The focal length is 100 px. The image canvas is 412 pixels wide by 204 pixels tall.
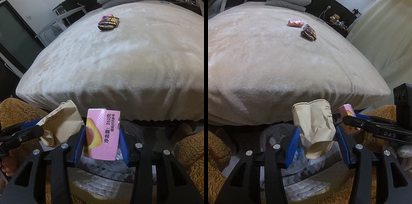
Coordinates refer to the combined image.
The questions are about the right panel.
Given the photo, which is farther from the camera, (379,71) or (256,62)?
(379,71)

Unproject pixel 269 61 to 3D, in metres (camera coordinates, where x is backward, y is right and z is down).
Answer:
(-0.169, -0.082, -0.081)

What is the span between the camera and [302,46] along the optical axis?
24.8 centimetres

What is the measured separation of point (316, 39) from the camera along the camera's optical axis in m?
0.28

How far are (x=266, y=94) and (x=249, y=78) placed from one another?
0.04m

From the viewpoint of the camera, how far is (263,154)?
2.85 inches

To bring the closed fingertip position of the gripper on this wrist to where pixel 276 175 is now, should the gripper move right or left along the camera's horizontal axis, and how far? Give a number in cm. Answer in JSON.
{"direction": "left", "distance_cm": 3.5}

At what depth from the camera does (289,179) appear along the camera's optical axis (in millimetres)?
413

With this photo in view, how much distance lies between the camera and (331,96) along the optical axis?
0.24 m

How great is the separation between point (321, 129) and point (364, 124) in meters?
0.08

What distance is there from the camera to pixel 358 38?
143.9cm

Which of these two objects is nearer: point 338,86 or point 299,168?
point 338,86

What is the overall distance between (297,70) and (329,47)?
0.26m

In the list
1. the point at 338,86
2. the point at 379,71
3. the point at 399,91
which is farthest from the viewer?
the point at 379,71

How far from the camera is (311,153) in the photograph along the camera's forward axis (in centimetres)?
11.3

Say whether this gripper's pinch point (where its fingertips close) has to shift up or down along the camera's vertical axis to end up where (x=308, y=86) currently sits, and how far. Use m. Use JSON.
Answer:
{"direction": "up", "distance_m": 0.070}

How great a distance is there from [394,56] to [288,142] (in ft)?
5.28

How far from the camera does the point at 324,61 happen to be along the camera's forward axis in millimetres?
263

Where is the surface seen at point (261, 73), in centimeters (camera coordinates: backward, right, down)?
(-15.1, -8.7, -5.0)

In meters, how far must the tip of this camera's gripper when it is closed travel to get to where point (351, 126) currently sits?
0.09

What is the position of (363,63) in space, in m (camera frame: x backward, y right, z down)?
(-0.527, 0.342, -0.253)

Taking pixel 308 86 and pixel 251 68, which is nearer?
pixel 251 68

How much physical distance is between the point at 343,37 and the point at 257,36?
109.8cm

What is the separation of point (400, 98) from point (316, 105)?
18.0 centimetres

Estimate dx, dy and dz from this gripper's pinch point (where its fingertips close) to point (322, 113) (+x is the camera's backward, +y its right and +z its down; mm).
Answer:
(-2, 6, -22)

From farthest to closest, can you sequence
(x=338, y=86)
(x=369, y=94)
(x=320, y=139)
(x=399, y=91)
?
(x=369, y=94) → (x=338, y=86) → (x=399, y=91) → (x=320, y=139)

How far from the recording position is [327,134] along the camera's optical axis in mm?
112
